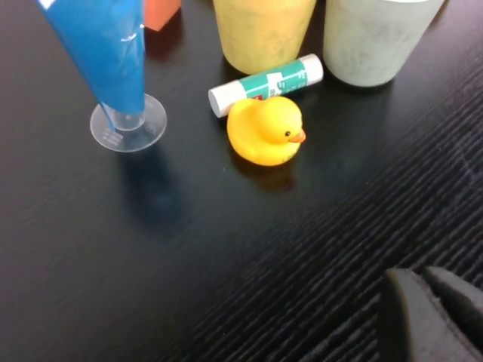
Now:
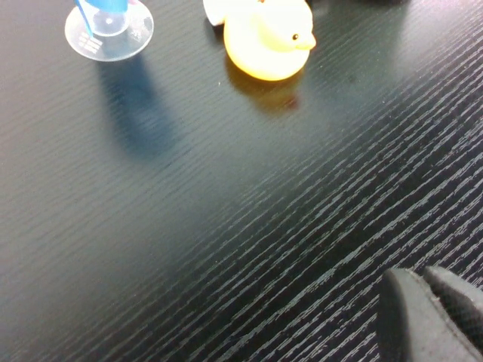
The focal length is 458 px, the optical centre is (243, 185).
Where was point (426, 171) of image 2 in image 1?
[406, 246]
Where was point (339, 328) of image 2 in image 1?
out of view
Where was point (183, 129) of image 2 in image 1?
[193, 211]
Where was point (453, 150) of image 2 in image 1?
[431, 226]
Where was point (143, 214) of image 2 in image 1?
[159, 291]
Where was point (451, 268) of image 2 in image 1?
hidden
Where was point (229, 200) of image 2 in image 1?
[233, 276]
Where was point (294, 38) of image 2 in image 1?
[287, 134]
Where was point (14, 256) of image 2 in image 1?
[48, 332]
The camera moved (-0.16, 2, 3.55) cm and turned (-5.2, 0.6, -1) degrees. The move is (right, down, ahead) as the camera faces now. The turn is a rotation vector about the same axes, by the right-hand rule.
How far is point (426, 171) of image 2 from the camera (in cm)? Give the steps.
In image 1: (406, 246)
Lens distortion: small
With the camera's turn undone = (406, 246) rotated by (5.2, -0.6, 1) degrees = (399, 207)
Disparity in y = 207 - 171 = 36 px
Pixels from centre = 207 - 185 = 22 px
Depth = (focal length × move down - pixels from centre × move ahead) / disparity = (458 × 2 - 22 × 3.55) / 36 = (916 - 78.1) / 36 = 837.9 / 36 = 23.3 cm
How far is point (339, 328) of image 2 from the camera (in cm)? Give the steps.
In image 1: out of view, so can't triangulate
Estimated depth ≈ 19.7 cm
